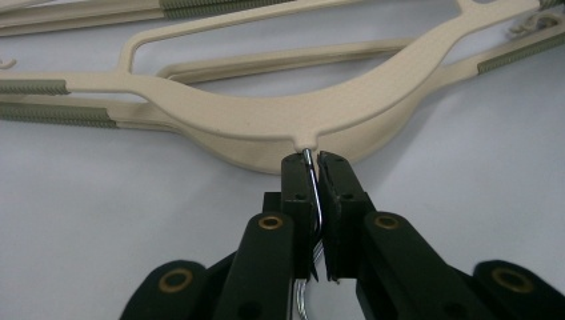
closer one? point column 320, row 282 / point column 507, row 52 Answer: Point column 320, row 282 is nearer.
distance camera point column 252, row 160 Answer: Roughly 5.2 inches from the viewpoint.
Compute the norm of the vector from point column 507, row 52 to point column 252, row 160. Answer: About 6.4 inches apart.
